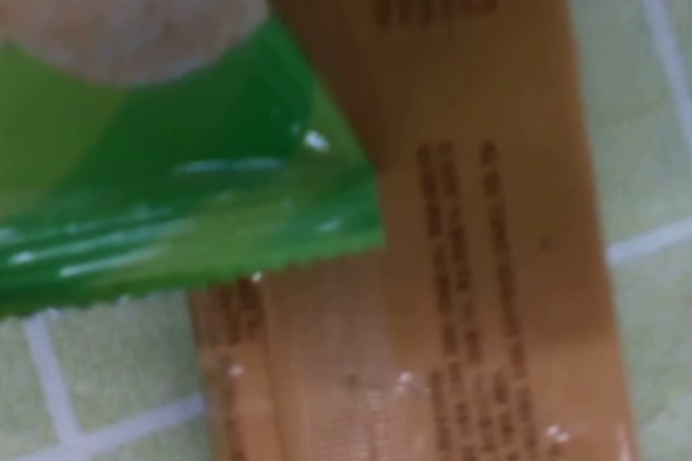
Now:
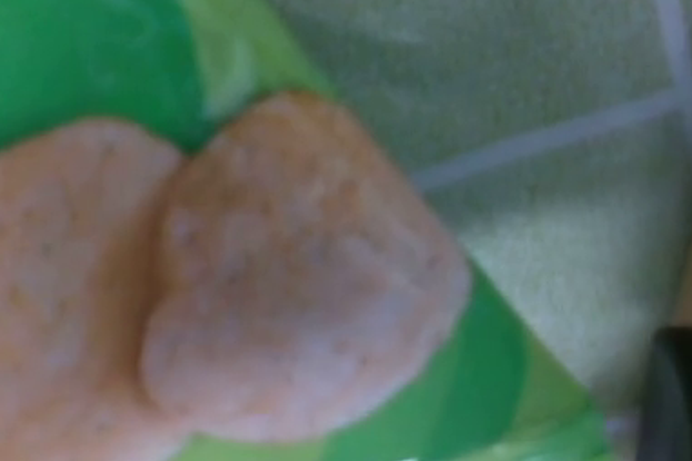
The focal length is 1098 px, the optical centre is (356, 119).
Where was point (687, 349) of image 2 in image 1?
on the gripper
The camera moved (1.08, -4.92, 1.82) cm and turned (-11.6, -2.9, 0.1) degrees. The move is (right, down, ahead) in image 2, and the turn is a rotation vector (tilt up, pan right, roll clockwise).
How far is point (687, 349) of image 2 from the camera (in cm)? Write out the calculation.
Same point in image 1: it moves with the camera, so can't triangulate
Depth ~ 10.9 cm
